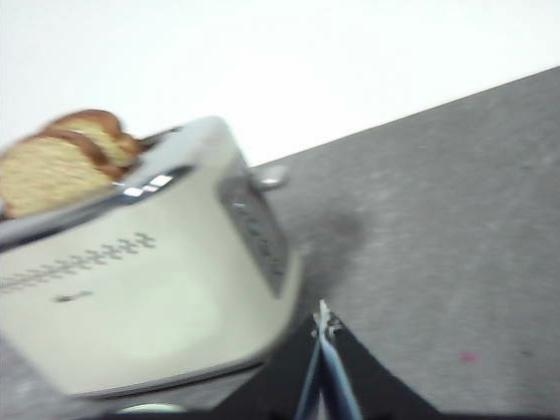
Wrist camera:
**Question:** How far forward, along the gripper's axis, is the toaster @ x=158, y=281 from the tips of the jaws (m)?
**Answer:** 0.173 m.

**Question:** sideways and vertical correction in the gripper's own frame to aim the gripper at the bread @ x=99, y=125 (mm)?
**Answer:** Left by 182 mm, up by 25 mm.

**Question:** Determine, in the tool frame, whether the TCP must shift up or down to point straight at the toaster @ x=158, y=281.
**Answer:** Down.

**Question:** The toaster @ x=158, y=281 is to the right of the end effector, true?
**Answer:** Nope.

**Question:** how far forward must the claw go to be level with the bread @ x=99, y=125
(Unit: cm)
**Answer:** 26.4 cm.

